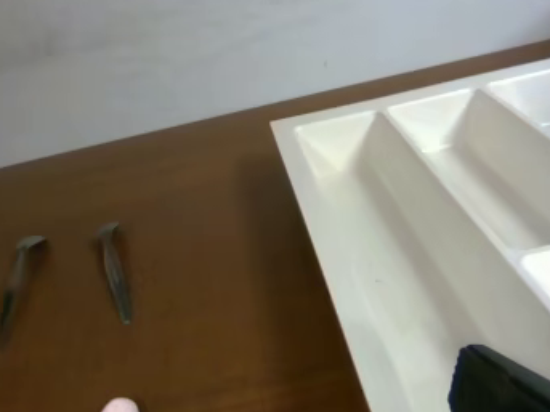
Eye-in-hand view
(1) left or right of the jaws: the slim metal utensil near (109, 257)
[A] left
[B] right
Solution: A
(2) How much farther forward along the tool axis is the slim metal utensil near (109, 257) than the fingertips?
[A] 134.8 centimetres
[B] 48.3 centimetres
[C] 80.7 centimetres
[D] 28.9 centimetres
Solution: D
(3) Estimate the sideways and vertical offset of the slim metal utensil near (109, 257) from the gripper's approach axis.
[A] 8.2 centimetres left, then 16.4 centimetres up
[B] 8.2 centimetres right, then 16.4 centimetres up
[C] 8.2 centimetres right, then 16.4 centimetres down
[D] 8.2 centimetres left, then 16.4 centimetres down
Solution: D
